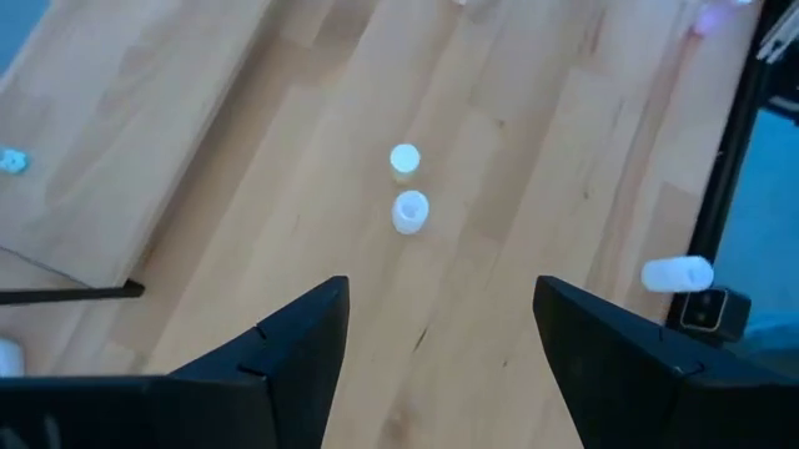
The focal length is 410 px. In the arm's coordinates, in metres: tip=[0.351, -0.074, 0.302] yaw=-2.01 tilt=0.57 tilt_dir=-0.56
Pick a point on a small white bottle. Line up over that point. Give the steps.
Small white bottle: at (678, 275)
Going straight down, the gripper lands at: (390, 312)
Offset right in the picture ≈ 0.271 m
Offset up in the picture ≈ 0.033 m
Picture right, in the arm's axes = (cos(yaw), sin(yaw)) = (cos(-2.01), sin(-2.01)) = (-0.425, -0.905)
Picture up, in the arm's axes = (-sin(yaw), cos(yaw)) = (0.905, -0.425)
Move = offset right × picture right + offset up × picture up = 0.271 × (-0.425, -0.905) + 0.033 × (0.905, -0.425) = (-0.085, -0.259) m
Target = tip + move = (0.351, -0.074) + (-0.085, -0.259) = (0.266, -0.333) m
Distance to move = √((-0.085)² + (-0.259)²) = 0.273 m
Lined up already (within 0.02 m)? 0.273 ≥ 0.02, so no
